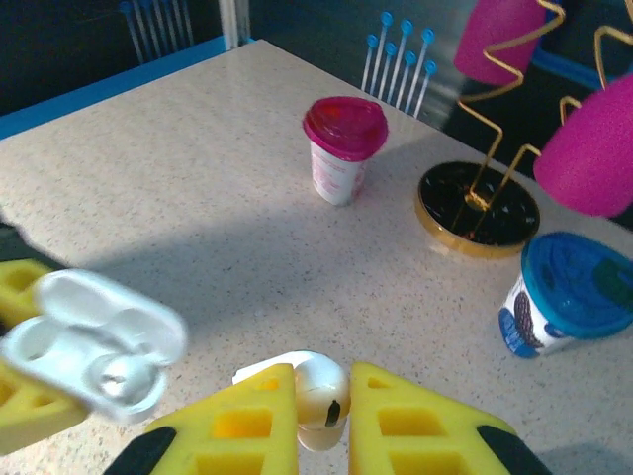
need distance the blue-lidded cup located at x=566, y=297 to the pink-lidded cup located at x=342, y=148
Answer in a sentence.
The distance separating the blue-lidded cup located at x=566, y=297 and the pink-lidded cup located at x=342, y=148 is roughly 24.8 centimeters.
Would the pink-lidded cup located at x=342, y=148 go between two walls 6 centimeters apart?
No
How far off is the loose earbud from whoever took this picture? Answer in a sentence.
The estimated depth of the loose earbud from the camera is 8.6 centimeters.
